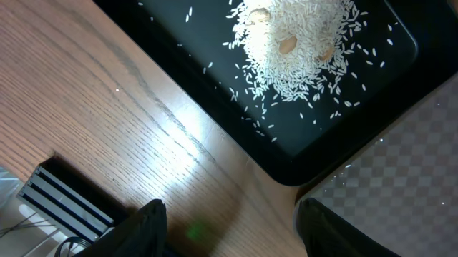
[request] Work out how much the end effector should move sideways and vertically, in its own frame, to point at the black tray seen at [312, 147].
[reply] 8.5 cm to the right / 5.2 cm down
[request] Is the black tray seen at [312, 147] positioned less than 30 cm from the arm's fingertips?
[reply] Yep
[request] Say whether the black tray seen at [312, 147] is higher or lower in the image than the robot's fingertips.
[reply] Higher
